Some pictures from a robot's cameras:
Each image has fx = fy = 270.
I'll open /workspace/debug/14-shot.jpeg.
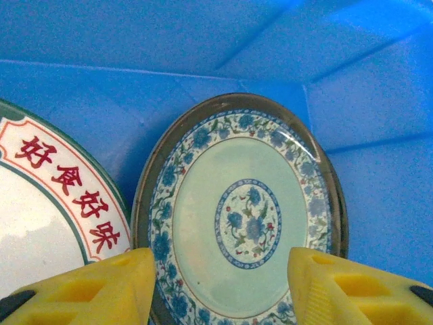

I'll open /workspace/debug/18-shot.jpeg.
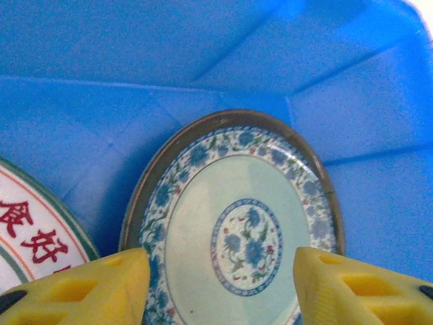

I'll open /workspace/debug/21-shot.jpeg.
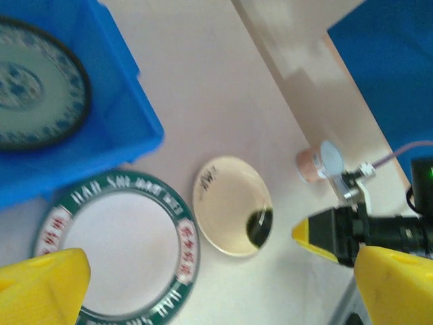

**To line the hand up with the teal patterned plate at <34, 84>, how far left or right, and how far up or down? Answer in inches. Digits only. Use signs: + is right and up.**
[-8.0, +0.9]

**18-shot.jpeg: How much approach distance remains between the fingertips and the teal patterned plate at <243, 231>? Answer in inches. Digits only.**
2.0

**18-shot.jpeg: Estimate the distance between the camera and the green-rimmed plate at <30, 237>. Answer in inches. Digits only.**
3.7

